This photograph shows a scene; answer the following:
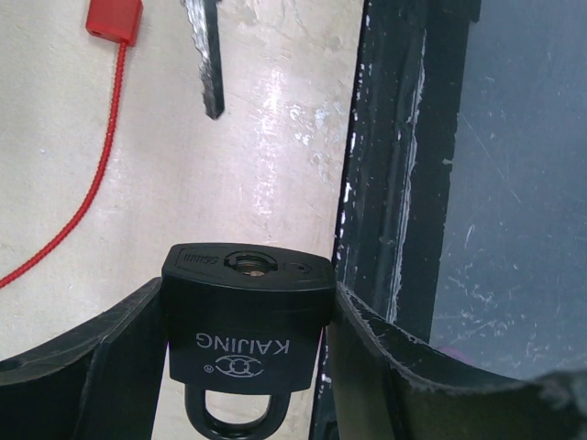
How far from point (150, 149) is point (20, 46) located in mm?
111

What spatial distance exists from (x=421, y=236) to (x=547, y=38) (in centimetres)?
27.0

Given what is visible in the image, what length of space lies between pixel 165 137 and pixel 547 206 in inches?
16.03

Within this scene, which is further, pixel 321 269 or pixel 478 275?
pixel 478 275

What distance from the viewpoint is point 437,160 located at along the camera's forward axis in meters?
0.39

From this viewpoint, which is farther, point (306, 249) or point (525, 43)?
point (525, 43)

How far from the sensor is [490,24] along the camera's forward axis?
41.3 cm

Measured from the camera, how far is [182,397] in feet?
1.01

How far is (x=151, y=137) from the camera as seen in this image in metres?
0.30

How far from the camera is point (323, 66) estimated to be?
0.35 m

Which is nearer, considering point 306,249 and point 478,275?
point 306,249

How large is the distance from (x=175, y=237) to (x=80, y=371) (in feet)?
0.80

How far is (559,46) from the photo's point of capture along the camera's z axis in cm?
45.0

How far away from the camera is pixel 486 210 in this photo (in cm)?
41.3

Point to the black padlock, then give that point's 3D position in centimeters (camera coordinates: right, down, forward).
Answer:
(247, 335), at (-1.5, 3.7, 12.4)

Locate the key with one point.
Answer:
(204, 54)

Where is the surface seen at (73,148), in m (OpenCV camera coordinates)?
(-0.160, -0.052, 0.277)

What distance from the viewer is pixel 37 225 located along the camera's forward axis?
0.27 meters

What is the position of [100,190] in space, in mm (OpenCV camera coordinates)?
(-144, -22, 284)
